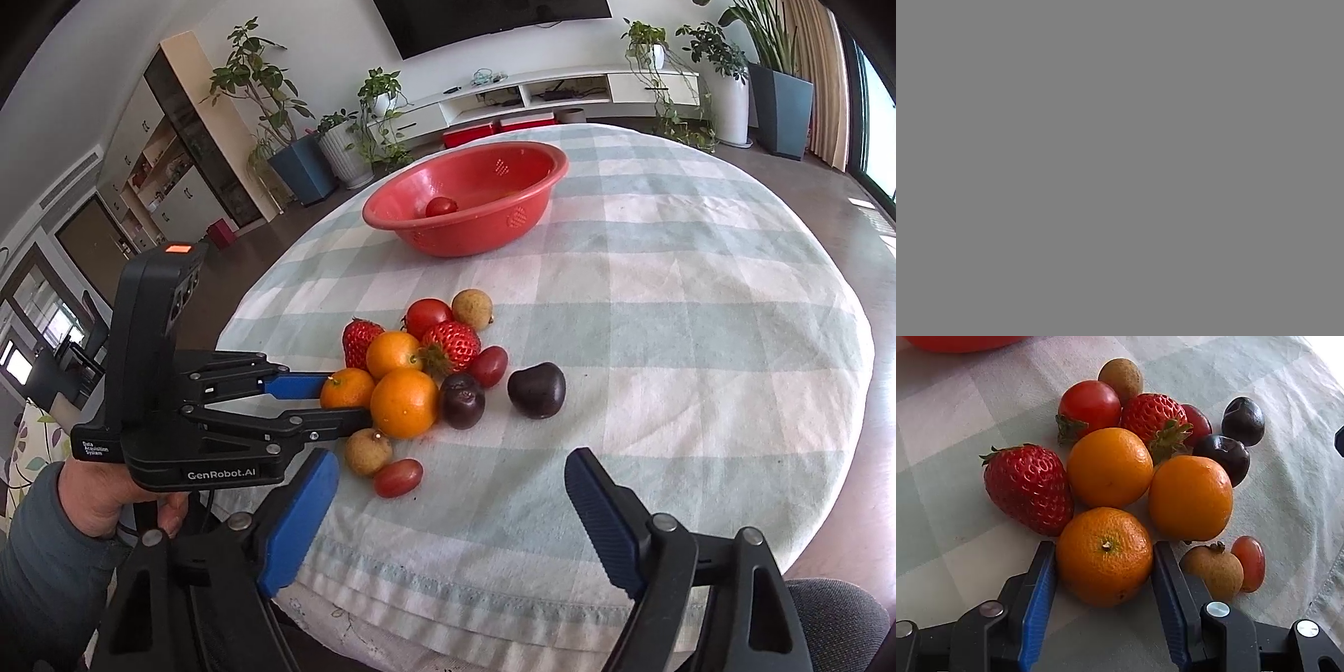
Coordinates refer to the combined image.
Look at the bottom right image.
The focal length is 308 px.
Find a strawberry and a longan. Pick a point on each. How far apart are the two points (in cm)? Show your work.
Strawberry: pixel (1030, 487), depth ~ 11.5 cm
Longan: pixel (1213, 572), depth ~ 11.0 cm
Difference in the image plane ~ 7.8 cm
Depth difference = 11.5 - 11.0 = 0.5 cm
Distance = sqrt(difference in the image plane**2 + depth difference**2) = sqrt(7.8**2 + 0.5**2) = 7.8 cm
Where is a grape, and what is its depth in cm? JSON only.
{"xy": [1249, 562], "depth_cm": 12.2}
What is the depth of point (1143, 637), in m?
0.114
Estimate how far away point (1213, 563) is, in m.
0.113
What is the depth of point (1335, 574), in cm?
13.2
